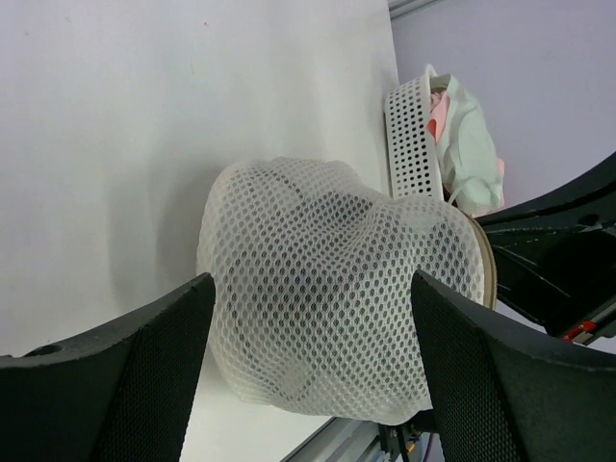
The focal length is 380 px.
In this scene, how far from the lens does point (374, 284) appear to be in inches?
7.35

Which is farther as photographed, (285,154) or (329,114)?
(329,114)

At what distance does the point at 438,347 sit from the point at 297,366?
0.331 ft

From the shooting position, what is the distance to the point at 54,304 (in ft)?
0.567

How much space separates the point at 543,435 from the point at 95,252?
0.201 metres

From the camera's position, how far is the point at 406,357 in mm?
192

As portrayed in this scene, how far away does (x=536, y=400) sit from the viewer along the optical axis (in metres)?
0.063

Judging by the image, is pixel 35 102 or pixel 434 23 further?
pixel 434 23

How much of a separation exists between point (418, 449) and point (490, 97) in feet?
2.201

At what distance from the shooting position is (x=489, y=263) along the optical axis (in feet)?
0.614

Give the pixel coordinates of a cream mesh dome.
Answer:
(337,298)

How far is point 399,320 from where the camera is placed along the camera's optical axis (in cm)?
18.9

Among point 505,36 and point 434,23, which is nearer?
point 505,36

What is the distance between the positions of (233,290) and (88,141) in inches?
4.32

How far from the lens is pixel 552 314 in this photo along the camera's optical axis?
21.0 cm

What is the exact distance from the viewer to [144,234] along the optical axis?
21.9 cm

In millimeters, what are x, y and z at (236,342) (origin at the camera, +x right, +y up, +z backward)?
(-40, -56, -195)

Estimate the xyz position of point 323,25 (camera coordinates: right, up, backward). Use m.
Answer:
(0.014, 0.270, -0.487)
